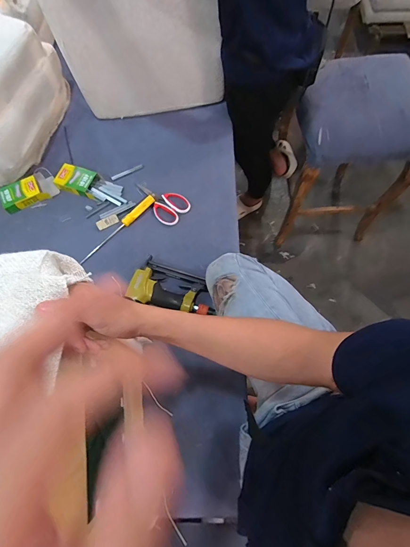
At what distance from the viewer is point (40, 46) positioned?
0.87m

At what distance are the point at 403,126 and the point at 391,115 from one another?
64 millimetres

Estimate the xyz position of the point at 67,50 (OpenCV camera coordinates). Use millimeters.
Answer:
(-367, -593, 803)

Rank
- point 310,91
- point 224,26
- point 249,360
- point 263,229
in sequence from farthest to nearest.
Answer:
point 263,229, point 310,91, point 224,26, point 249,360

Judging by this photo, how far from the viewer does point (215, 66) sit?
34.98 inches

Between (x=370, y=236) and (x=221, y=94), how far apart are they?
1191mm

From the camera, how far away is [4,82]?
76.3 cm

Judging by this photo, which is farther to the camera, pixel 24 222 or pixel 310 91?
pixel 310 91

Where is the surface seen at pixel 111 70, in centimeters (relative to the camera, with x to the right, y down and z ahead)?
(-26.4, -57.3, 85.3)

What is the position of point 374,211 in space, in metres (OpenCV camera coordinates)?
(0.814, -0.298, 1.448)

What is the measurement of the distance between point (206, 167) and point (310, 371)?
0.69 meters

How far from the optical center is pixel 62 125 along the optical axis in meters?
1.01

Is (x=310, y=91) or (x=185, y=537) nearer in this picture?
(x=185, y=537)

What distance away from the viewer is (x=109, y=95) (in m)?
0.91

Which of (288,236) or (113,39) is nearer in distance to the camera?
(113,39)

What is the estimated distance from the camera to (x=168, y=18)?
776mm

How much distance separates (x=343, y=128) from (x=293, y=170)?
299 millimetres

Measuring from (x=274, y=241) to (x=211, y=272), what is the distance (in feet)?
3.17

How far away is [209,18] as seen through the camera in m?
0.78

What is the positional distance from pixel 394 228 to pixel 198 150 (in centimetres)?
125.5

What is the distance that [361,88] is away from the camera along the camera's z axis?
1.06m

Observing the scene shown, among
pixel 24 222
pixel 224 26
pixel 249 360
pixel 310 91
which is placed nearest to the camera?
pixel 249 360

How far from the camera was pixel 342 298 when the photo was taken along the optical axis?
1503 mm
